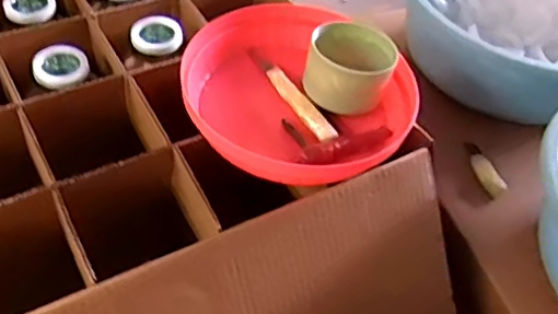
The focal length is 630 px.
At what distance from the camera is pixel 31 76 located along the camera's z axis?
68.0 cm

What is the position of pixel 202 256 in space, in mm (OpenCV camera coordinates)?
(-65, 85, 537)

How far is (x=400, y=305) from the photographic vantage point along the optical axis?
706mm

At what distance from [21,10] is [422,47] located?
59.0 centimetres

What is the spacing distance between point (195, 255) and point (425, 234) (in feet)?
0.92

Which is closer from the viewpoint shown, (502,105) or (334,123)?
(334,123)

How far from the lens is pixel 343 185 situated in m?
0.61

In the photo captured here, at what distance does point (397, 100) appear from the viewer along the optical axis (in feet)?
2.28

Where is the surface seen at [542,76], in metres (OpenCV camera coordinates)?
(0.372, -0.115, 0.912)

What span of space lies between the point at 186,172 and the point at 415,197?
0.801ft

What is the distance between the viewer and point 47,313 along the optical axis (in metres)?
0.49

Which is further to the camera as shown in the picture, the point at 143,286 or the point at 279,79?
the point at 279,79

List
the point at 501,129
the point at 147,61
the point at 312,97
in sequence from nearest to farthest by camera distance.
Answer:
1. the point at 312,97
2. the point at 147,61
3. the point at 501,129

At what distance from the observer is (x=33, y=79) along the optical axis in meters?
0.68

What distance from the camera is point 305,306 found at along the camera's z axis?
64.0 cm

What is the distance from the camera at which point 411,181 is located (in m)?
0.66

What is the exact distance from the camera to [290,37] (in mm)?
738

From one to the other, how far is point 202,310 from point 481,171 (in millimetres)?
495

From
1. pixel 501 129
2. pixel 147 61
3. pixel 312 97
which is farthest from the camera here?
pixel 501 129

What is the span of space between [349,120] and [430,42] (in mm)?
356

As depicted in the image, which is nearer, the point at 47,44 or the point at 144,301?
the point at 144,301

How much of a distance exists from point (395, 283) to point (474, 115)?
39.4 centimetres

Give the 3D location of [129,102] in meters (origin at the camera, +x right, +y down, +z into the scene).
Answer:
(-0.164, -0.060, 0.684)
